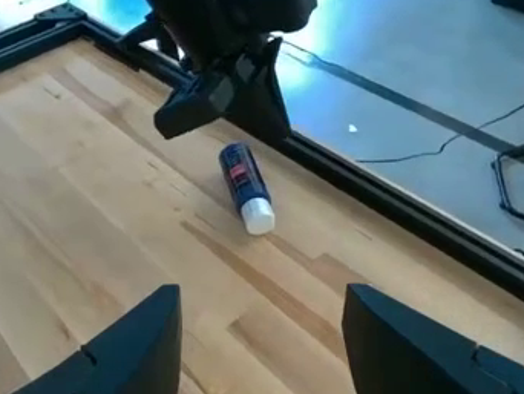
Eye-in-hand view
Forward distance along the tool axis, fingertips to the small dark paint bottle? Close to 33.6 cm.
